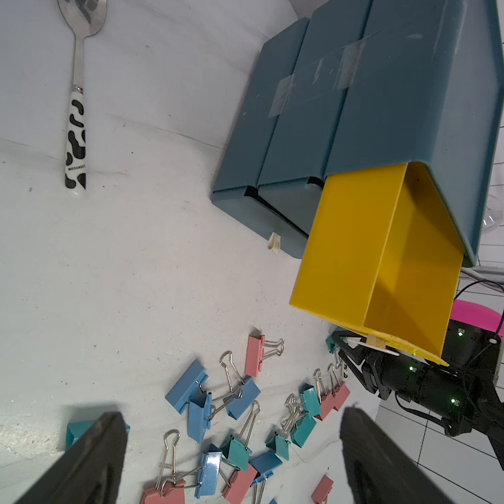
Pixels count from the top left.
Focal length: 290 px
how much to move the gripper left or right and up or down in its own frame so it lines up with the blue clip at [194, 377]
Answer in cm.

To center the blue clip at [194, 377] on the tool axis, the gripper moves 3.4 cm to the left and 17.9 cm down.

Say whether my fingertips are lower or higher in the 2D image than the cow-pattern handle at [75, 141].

The fingertips are lower in the 2D image.

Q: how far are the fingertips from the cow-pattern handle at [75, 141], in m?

The cow-pattern handle at [75, 141] sits 0.239 m from the gripper's fingertips.

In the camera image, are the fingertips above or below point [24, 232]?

In the camera image, the fingertips are below point [24, 232].

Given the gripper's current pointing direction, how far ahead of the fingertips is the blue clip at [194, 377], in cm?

Only counting the approach direction, the blue clip at [194, 377] is forward of the fingertip plane by 17.8 cm.

